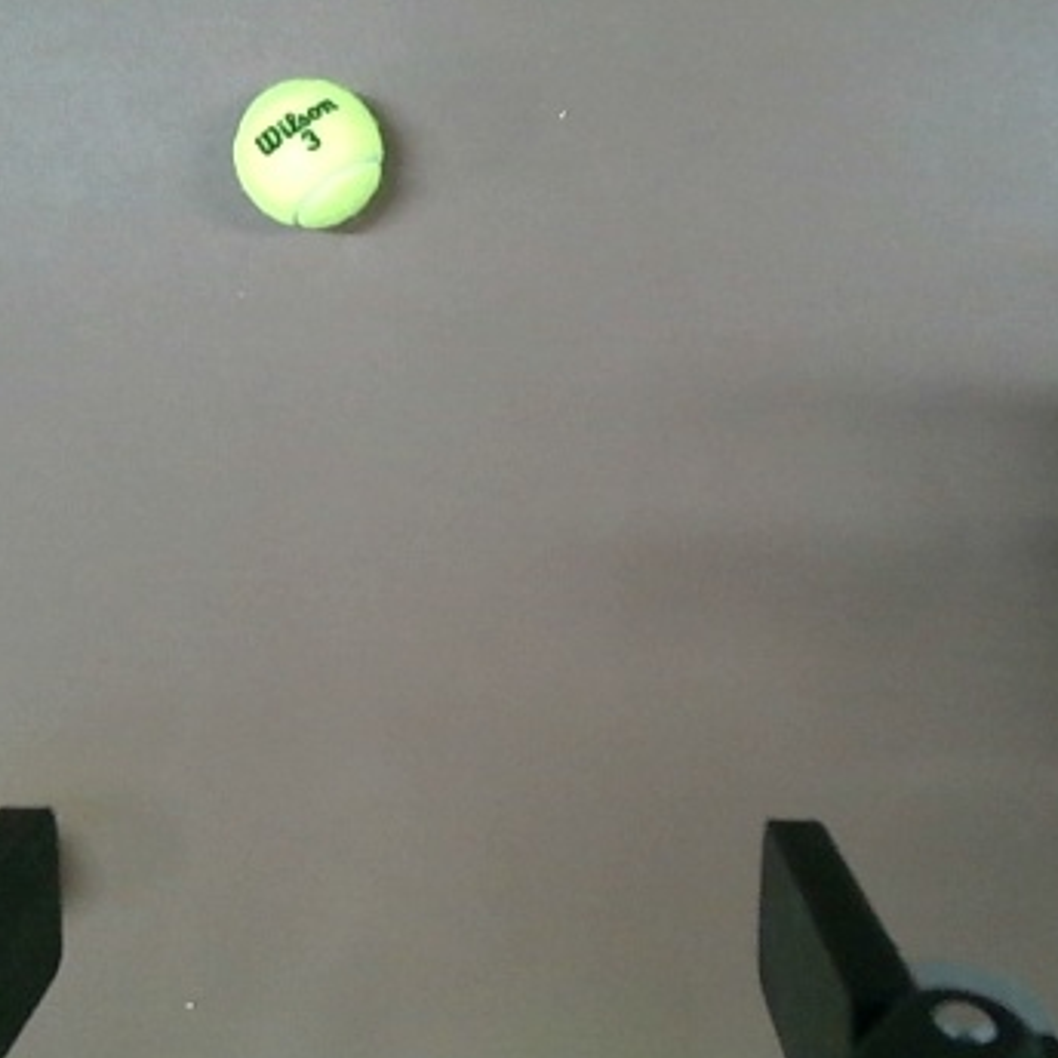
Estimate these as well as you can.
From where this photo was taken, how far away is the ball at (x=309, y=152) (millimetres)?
531 mm.
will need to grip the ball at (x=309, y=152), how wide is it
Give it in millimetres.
67 mm.
